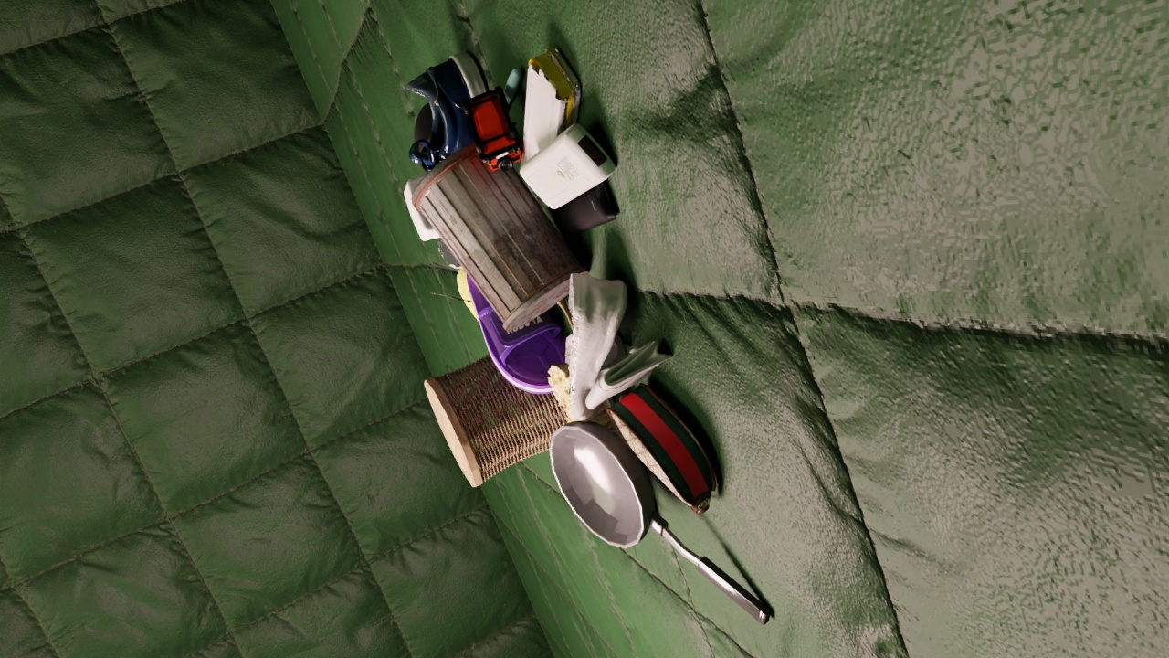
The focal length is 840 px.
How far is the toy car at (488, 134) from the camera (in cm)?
94.8
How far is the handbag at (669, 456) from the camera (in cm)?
95.7
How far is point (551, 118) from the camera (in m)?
0.88
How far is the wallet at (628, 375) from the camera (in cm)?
91.8
